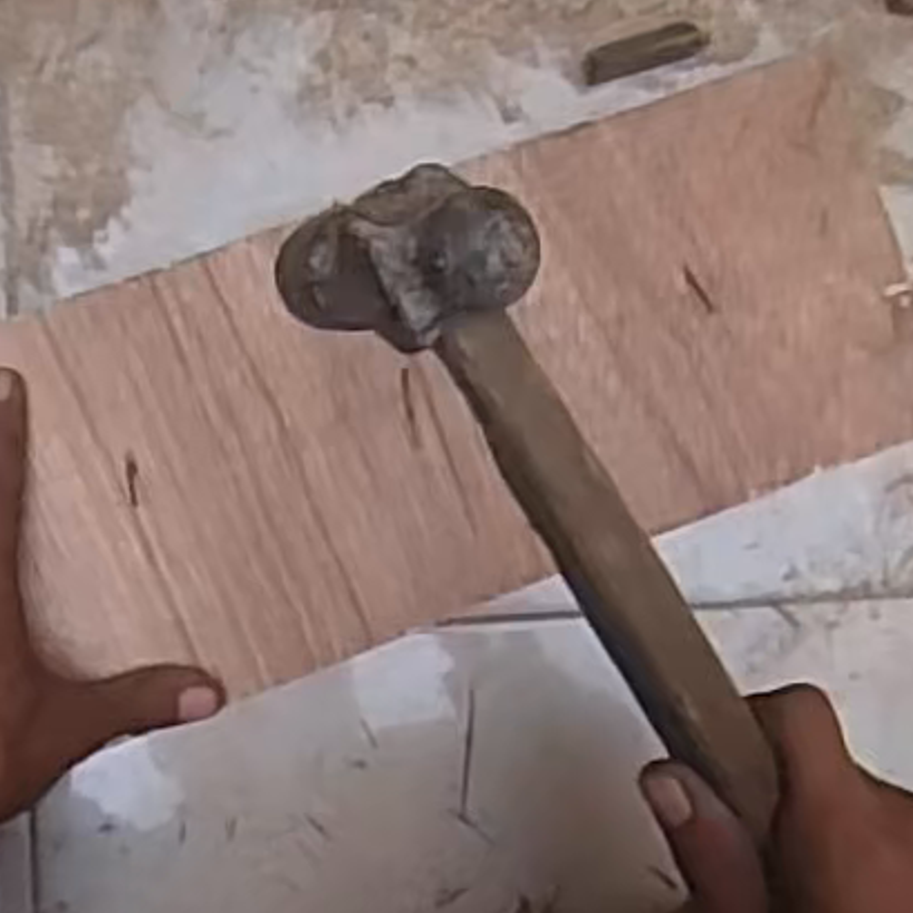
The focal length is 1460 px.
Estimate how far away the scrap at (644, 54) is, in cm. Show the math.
Edges: (581, 70), (709, 34)
True size: about 5.3 cm
Apparent size = sqrt((709 - 581)^2 + (70 - 34)^2) = 133 px
Distance from the camera = focal length * true size / apparent size = 1460 * 5.3 / 133 = 58.2 cm
